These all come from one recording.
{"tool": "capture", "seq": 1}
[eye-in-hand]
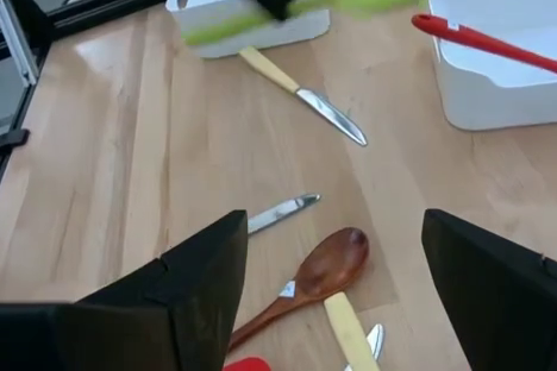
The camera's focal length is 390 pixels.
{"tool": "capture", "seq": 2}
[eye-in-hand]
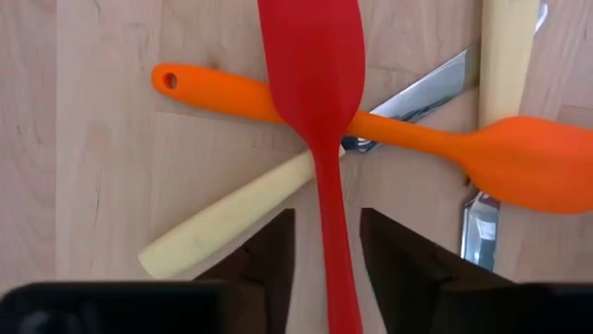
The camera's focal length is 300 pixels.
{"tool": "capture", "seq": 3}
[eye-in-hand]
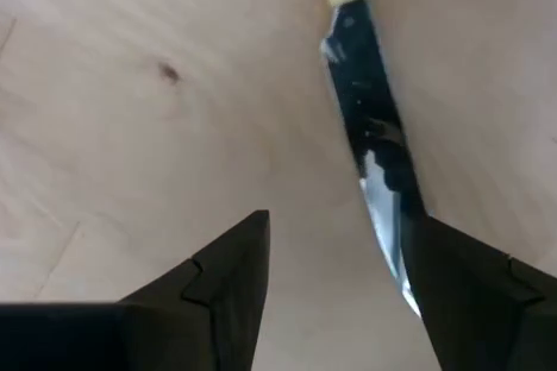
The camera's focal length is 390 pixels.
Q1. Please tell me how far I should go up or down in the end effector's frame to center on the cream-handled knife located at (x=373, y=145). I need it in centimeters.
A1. up 2.0 centimetres

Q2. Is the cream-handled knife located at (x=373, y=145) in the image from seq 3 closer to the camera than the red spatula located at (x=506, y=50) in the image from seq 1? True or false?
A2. true

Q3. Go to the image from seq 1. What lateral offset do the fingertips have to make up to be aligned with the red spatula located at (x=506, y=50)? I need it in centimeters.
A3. right 16.0 centimetres

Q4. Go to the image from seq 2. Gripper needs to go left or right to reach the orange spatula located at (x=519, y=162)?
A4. right

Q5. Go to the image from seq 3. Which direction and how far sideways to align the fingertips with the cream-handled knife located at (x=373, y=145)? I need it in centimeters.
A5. right 1.2 centimetres

